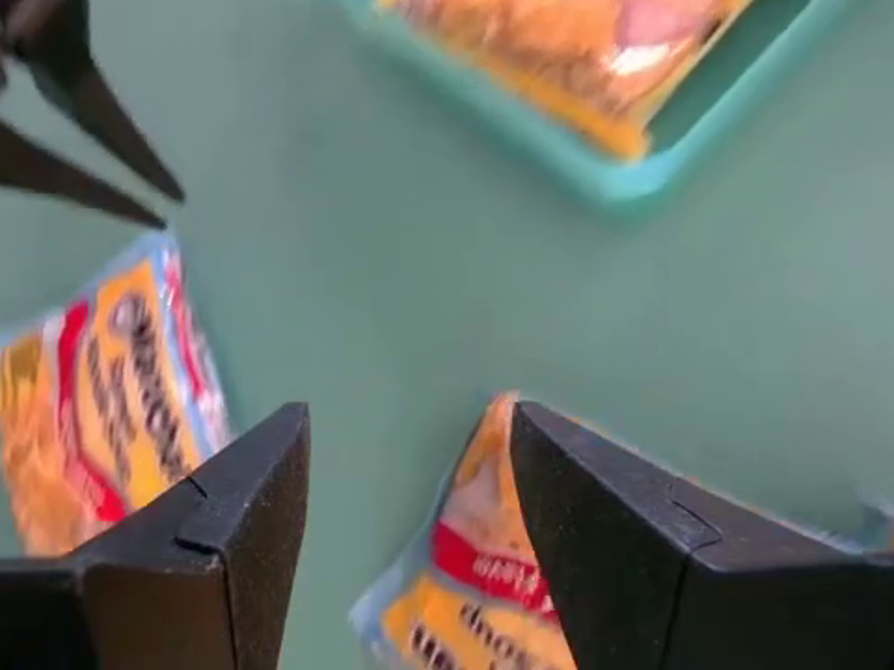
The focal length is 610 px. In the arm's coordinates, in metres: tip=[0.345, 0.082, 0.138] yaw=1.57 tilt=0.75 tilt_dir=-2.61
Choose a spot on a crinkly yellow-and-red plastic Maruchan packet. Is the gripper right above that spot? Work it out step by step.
Crinkly yellow-and-red plastic Maruchan packet: at (455, 613)
Spot straight below the gripper: (553, 472)
Gap right in the picture ≈ -0.033 m
Gap up in the picture ≈ -0.049 m
Picture right, in the arm's axes = (cos(yaw), sin(yaw)) = (cos(1.57), sin(1.57)) = (0.001, 1.000)
Picture up, in the arm's axes = (-sin(yaw), cos(yaw)) = (-1.000, 0.001)
Move = gap right × picture right + gap up × picture up = -0.033 × (0.001, 1.000) + (-0.049) × (-1.000, 0.001) = (0.049, -0.033) m
New position = tip + move = (0.345, 0.082) + (0.049, -0.033) = (0.394, 0.049) m
Length of the move = √(0.049² + (-0.033)²) = 0.059 m
Lined up (within 0.02 m)? 0.059 ≥ 0.02, so no
